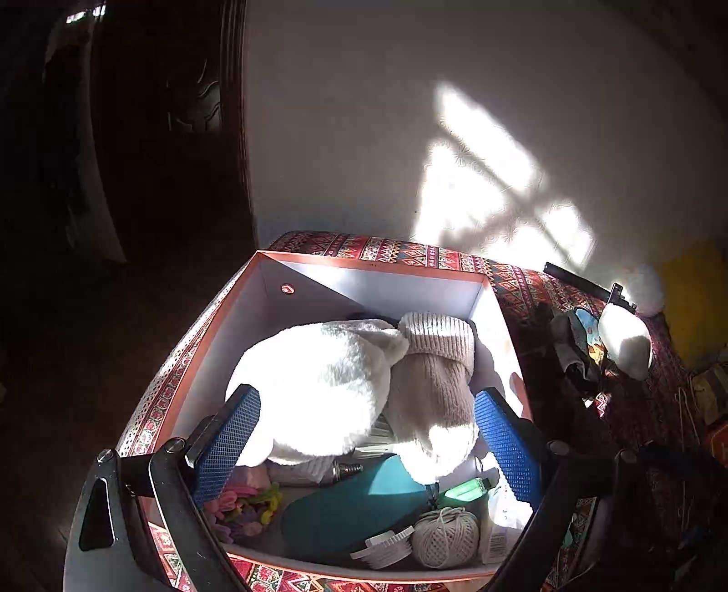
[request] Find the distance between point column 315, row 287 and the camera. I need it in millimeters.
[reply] 381 millimeters or so.
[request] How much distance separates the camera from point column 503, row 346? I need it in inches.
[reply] Somewhere near 10.9 inches.
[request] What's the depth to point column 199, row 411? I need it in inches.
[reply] Somewhere near 8.8 inches.
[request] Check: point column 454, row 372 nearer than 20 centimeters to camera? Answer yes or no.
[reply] no
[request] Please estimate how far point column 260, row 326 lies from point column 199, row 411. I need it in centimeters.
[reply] Close to 16.8 centimeters.
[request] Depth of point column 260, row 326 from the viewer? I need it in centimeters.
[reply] Point column 260, row 326 sits about 37.3 centimeters away.
